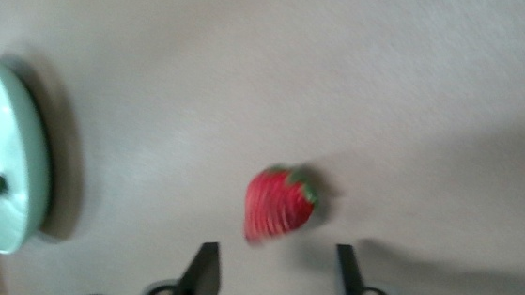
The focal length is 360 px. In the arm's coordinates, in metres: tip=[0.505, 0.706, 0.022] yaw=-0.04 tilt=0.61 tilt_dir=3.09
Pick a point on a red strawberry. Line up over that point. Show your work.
Red strawberry: at (280, 197)
Spot straight below the gripper: (303, 247)
Error right in the picture ≈ 0.002 m
Error up in the picture ≈ 0.030 m
Picture right, in the arm's axes = (cos(yaw), sin(yaw)) = (cos(-0.04), sin(-0.04)) = (0.999, -0.040)
Picture up, in the arm's axes = (-sin(yaw), cos(yaw)) = (0.040, 0.999)
Move = error right · picture right + error up · picture up = 0.002 · (0.999, -0.040) + 0.030 · (0.040, 0.999) = (0.003, 0.030) m
New position = tip + move = (0.505, 0.706) + (0.003, 0.030) = (0.508, 0.736) m
Length of the move = √(0.003² + 0.030²) = 0.030 m
Lined up already (within 0.02 m)? 0.030 ≥ 0.02, so no
